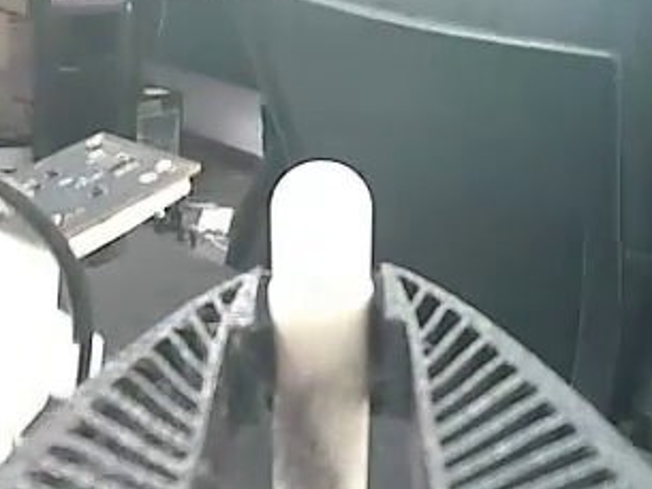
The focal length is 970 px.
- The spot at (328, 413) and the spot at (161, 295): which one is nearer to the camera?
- the spot at (328, 413)
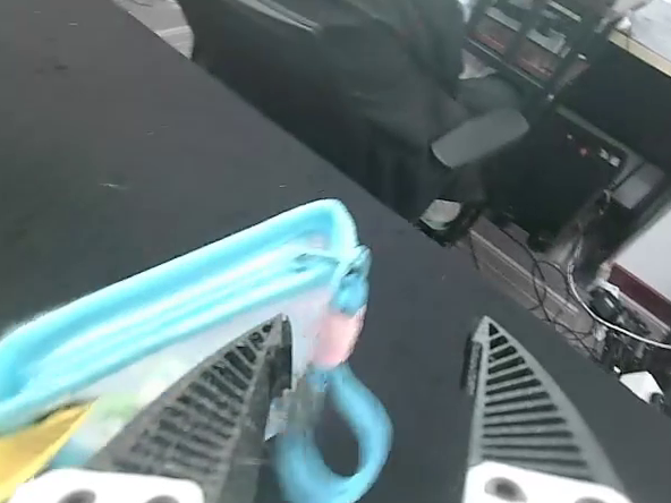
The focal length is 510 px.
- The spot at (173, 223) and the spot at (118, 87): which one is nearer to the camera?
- the spot at (173, 223)
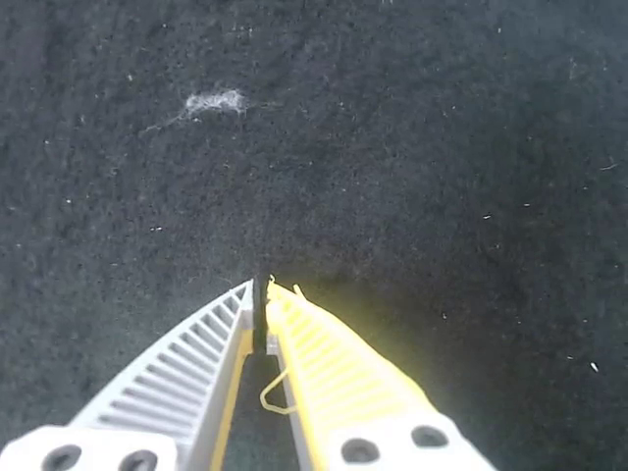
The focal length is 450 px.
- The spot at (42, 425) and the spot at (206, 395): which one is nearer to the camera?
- the spot at (206, 395)
